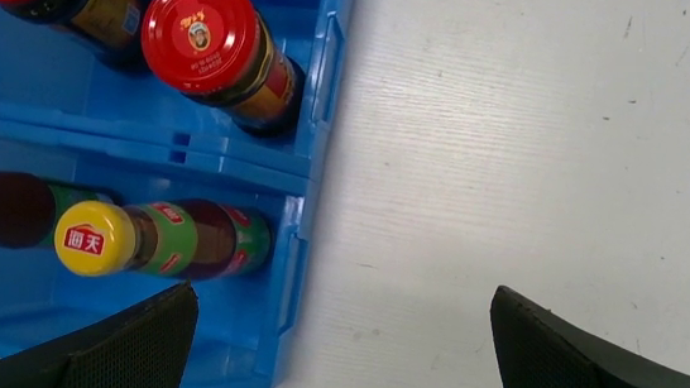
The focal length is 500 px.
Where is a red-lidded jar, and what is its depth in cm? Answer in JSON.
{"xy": [209, 47], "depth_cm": 26.4}
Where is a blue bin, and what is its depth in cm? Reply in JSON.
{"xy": [49, 113], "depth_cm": 31.1}
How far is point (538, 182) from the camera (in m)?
0.37
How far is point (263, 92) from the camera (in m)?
0.31
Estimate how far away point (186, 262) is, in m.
0.27
